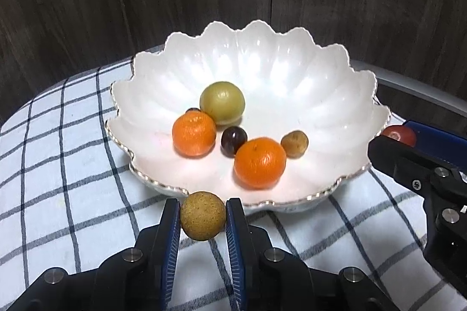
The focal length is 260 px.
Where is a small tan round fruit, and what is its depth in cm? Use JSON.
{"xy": [204, 214], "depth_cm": 11.2}
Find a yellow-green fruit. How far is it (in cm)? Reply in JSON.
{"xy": [223, 101], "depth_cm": 26.4}
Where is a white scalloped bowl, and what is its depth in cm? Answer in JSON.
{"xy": [296, 83], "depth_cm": 32.5}
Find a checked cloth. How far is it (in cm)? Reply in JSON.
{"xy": [57, 196], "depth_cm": 25.0}
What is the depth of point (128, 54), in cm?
70.1
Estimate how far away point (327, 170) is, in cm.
22.9
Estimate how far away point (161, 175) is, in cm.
22.3
